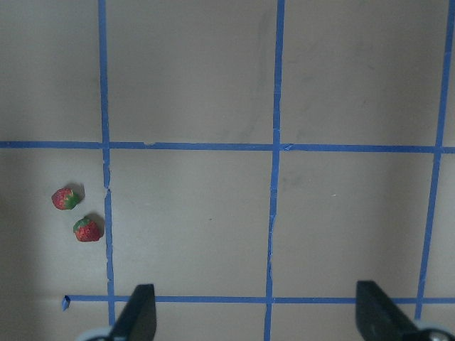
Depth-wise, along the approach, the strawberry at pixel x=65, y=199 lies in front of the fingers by 0.293 m.
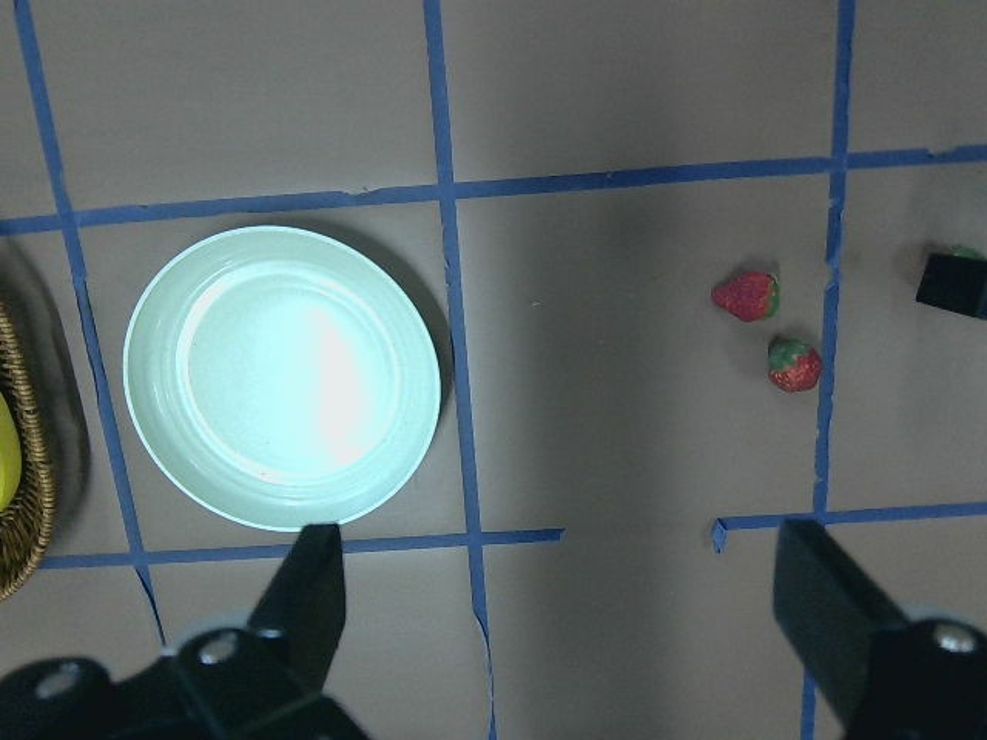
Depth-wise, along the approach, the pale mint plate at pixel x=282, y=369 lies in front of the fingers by 0.302 m.
